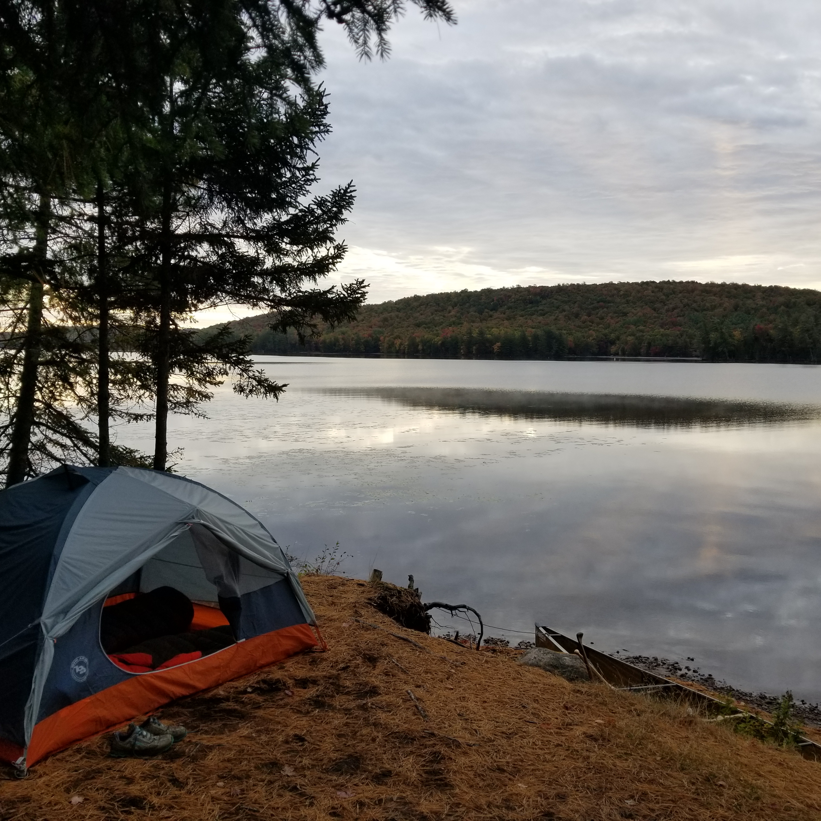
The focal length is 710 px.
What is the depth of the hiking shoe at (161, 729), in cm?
468.0
